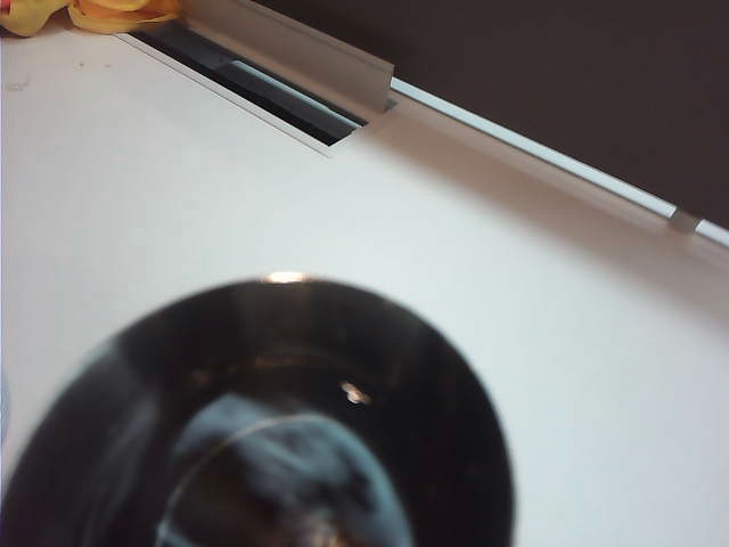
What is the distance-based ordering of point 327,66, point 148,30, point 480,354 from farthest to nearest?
1. point 148,30
2. point 327,66
3. point 480,354

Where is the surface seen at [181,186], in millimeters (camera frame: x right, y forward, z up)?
(-171, 469, 77)

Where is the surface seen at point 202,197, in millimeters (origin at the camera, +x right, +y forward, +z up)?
(-150, 462, 66)

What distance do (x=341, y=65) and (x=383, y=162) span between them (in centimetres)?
14.0

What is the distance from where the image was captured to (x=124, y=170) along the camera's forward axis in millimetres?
478

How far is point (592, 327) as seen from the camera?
1.297ft

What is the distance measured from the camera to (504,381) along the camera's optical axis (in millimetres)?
358

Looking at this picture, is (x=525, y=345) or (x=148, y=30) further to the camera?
(x=148, y=30)

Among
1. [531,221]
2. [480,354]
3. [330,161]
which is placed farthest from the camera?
[330,161]

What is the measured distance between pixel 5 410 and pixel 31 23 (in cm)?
52.1

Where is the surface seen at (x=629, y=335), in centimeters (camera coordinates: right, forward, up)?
(19.5, 39.3, -4.8)

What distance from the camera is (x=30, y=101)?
1.780ft

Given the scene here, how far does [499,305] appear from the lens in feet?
1.322

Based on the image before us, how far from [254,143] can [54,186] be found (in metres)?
0.182

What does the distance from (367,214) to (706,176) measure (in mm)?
282

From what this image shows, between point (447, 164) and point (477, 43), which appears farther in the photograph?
point (447, 164)

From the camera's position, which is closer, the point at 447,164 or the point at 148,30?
the point at 447,164

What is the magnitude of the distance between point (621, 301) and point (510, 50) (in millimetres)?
241

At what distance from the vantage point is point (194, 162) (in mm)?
494

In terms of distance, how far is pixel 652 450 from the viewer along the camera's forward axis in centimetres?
33.2

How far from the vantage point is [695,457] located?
0.331m

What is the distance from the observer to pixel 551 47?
442 millimetres

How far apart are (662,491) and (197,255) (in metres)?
0.361
